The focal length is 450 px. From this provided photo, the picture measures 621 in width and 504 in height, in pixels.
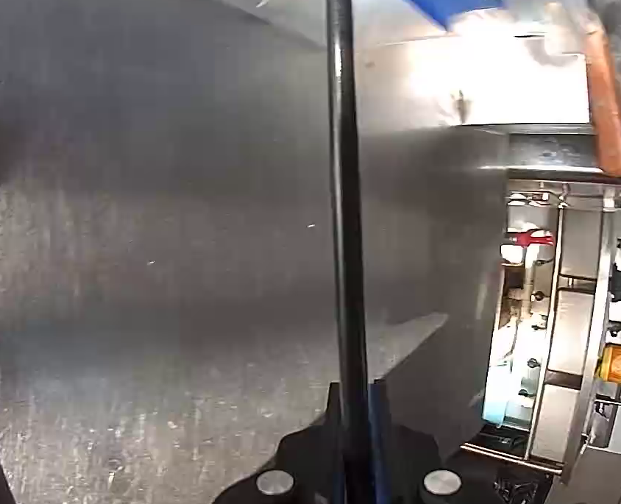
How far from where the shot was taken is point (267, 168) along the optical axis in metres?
0.22

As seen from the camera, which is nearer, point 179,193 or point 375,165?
point 179,193

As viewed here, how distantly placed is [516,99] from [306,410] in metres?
0.31

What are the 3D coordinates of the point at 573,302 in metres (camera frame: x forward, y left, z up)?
(1.818, -1.201, -0.213)

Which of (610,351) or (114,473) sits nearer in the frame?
(114,473)

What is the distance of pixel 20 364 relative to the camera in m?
0.13

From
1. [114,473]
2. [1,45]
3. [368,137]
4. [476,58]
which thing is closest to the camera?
[1,45]

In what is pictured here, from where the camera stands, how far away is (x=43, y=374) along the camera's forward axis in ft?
0.46

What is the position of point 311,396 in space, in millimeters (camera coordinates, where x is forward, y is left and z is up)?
(255, 0, -84)

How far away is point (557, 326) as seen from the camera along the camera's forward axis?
186.4 centimetres

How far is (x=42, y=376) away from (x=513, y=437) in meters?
2.38

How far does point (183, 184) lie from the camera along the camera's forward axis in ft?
0.60

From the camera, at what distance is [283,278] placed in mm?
233

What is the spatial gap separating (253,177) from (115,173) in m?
0.07

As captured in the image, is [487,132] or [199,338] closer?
[199,338]

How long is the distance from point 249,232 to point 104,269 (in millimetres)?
76

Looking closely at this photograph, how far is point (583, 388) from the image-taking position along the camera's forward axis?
1696mm

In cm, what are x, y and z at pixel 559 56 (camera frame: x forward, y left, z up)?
(31.8, -20.6, 17.2)

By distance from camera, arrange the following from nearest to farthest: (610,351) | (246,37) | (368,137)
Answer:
(246,37)
(368,137)
(610,351)

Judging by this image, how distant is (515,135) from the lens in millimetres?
501

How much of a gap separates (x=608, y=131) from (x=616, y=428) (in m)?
2.58

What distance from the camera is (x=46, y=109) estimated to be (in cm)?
13.4

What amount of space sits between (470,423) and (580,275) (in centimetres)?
169.3
